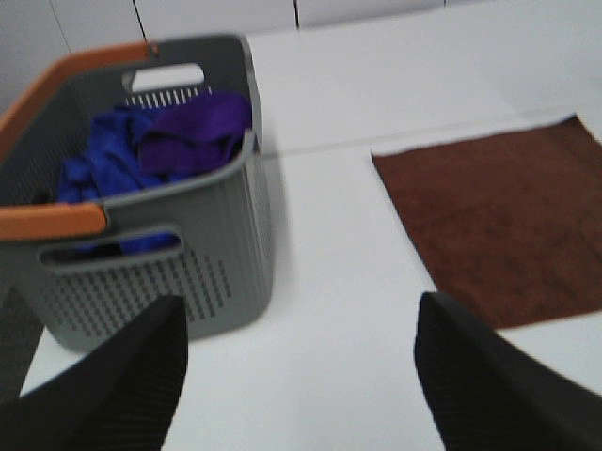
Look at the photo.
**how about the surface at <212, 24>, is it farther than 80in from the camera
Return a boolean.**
False

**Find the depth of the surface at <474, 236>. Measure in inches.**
22.1

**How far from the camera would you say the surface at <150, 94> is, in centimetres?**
61.9

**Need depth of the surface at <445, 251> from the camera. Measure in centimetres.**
54.8

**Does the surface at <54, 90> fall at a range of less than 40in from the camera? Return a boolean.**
True

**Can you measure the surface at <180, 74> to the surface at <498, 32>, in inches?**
27.5

